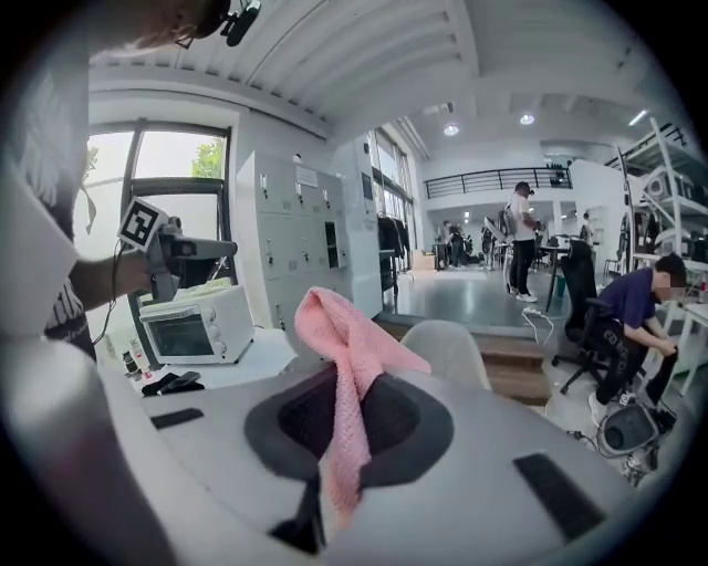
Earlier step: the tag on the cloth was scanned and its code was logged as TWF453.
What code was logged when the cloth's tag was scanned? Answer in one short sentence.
The code logged was TWF453.
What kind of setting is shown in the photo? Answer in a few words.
A bright indoor workshop or lab
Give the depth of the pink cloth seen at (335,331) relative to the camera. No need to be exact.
Approximately 11cm.
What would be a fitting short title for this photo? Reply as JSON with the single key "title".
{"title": "Pink cloth at the gripper, with people in the background"}
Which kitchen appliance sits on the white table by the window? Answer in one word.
Oven
